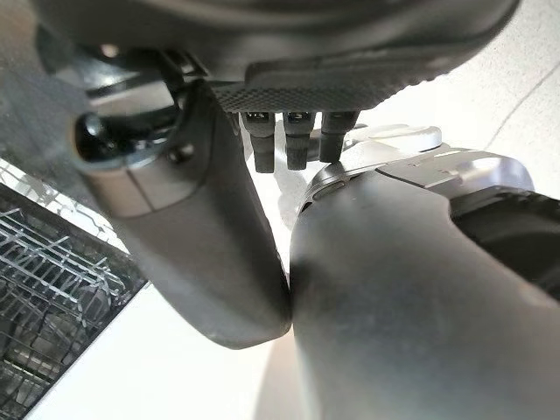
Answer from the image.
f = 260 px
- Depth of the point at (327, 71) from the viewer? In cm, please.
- 6 cm.
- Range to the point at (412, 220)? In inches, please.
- 3 in.
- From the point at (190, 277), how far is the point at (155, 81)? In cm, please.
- 4 cm.
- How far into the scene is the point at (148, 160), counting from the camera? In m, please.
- 0.05 m.
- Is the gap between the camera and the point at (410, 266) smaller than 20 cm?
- Yes.
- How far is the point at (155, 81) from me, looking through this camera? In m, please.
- 0.05 m.
